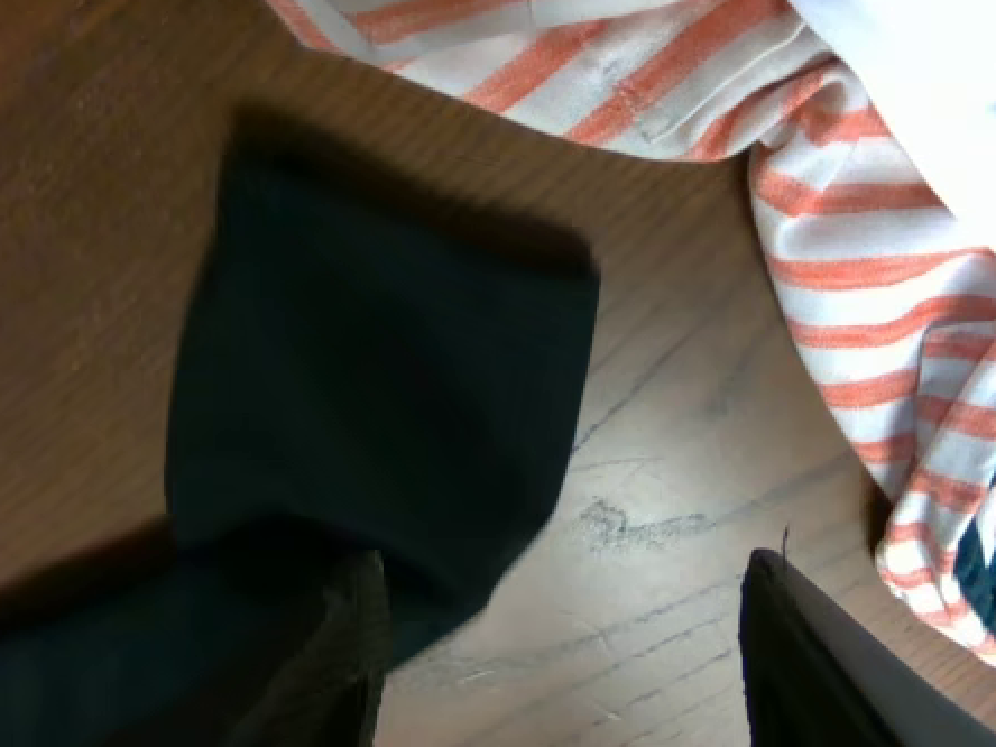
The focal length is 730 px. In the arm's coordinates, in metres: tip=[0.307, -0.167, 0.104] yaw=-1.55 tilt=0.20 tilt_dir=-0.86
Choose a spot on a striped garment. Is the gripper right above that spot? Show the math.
Striped garment: pixel (624, 41)
Where the gripper would land: (502, 344)
Gap right in the image ≈ 0.029 m
Gap up in the image ≈ 0.078 m
Image right, in the arm's axes = (cos(yaw), sin(yaw)) = (cos(-1.55), sin(-1.55)) = (0.021, -1.000)
Image up, in the arm's axes = (-sin(yaw), cos(yaw)) = (1.000, 0.021)
Move = gap right × image right + gap up × image up = 0.029 × (0.021, -1.000) + 0.078 × (1.000, 0.021) = (0.079, -0.027) m
New position = tip + move = (0.307, -0.167) + (0.079, -0.027) = (0.386, -0.194) m
Length of the move = √(0.079² + (-0.027)²) = 0.083 m
Lined up (within 0.02 m)? 0.083 ≥ 0.02, so no
